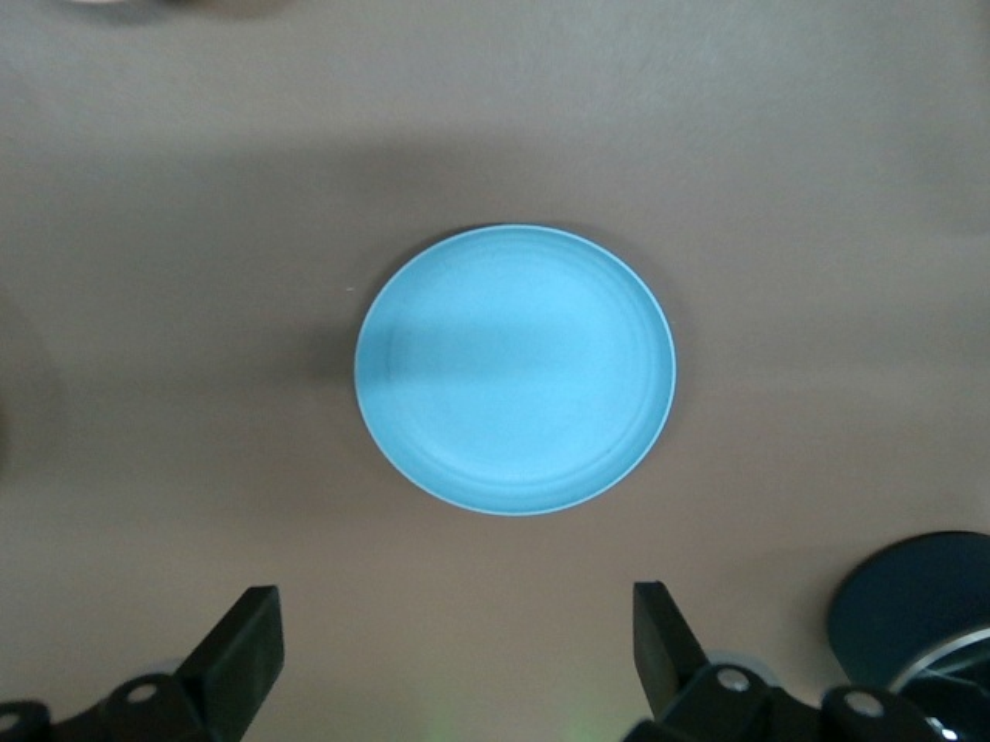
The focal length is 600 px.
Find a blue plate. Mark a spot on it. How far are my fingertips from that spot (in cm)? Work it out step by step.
Where the fingertips would meet: at (459, 591), depth: about 16.4 cm
Blue plate: at (514, 364), depth: about 38.6 cm
Forward = object depth - fingertip depth = 38.6 - 16.4 = 22.2 cm
Right of the fingertips: about 2.1 cm
Down from the fingertips: about -6.6 cm
Distance = sqrt(forward^2 + right^2 + down^2) = sqrt(22.2^2 + 2.1^2 + (-6.6)^2) = 23.3 cm
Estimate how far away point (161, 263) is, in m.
0.37
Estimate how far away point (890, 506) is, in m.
0.43
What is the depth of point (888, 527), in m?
0.44
